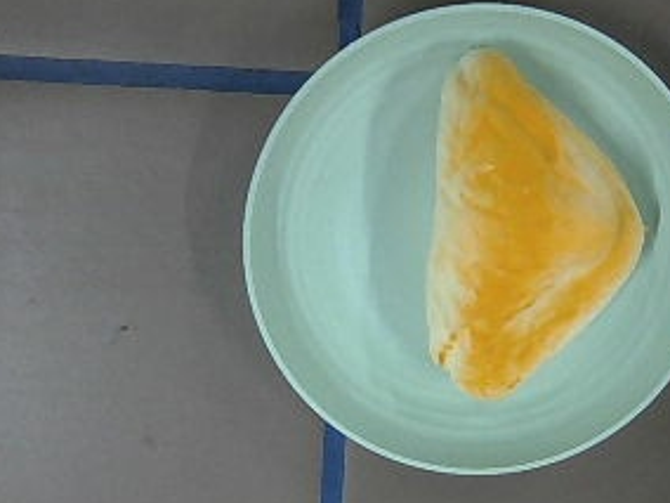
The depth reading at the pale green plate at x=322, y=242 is forty-seven centimetres.
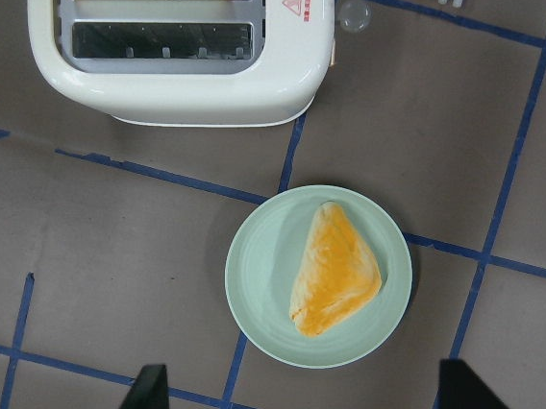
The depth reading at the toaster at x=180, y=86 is thirty-two centimetres.
